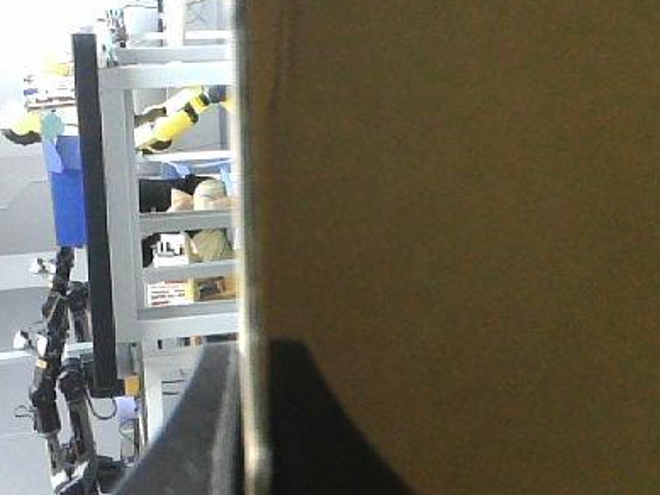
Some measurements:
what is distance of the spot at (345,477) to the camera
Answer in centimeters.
8

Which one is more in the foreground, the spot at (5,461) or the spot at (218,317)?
spot at (218,317)

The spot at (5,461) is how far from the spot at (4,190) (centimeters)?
182

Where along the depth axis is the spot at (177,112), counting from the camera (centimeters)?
355

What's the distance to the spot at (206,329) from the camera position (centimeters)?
184

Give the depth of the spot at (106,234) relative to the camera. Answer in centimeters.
164

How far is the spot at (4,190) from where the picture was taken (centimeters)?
507

